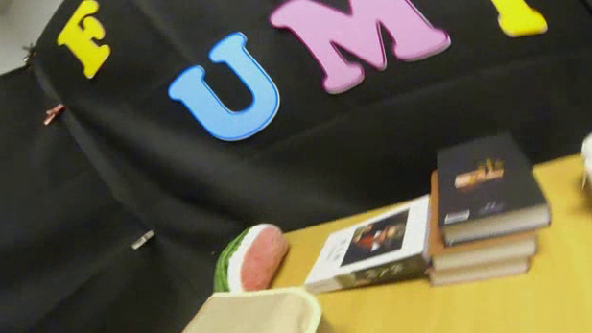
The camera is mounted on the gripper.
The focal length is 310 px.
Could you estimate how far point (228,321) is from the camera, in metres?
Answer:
0.388
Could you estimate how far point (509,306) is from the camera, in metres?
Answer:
0.338
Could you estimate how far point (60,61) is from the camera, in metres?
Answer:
1.100
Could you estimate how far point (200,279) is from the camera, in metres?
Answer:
1.275
